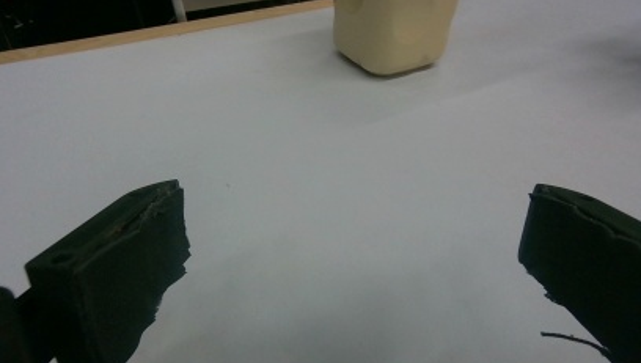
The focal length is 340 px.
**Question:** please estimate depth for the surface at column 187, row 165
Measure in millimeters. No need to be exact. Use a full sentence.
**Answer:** Seen from the camera, the surface at column 187, row 165 lies at a depth of 212 mm.

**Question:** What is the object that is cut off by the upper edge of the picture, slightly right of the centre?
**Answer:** A cream-coloured, round-cornered container

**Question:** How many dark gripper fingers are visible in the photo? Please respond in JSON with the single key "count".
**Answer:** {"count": 2}

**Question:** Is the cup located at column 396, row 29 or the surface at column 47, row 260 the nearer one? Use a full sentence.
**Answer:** Between the cup located at column 396, row 29 and the surface at column 47, row 260, the one more in the foreground is the surface at column 47, row 260.

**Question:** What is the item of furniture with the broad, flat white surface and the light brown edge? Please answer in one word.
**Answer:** Table

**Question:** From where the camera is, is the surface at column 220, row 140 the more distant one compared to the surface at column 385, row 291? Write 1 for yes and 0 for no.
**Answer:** 1

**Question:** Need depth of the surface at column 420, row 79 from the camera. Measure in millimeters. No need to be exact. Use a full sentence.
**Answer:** The surface at column 420, row 79 lies at roughly 293 mm from the camera.

